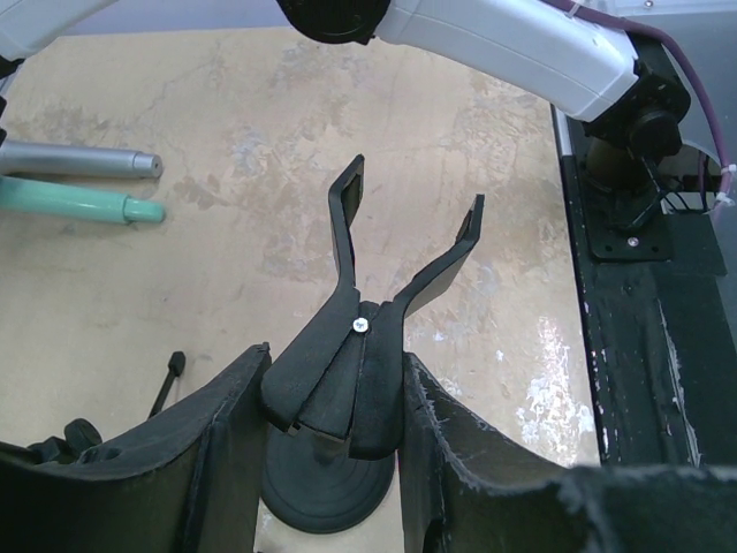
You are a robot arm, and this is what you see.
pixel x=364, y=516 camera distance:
36.6 cm
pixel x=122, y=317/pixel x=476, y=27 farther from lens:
Pixel x=122, y=317
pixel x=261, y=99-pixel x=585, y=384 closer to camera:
Pixel x=585, y=384
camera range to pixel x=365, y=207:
51.1 cm
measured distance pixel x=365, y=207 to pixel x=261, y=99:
21.5 cm
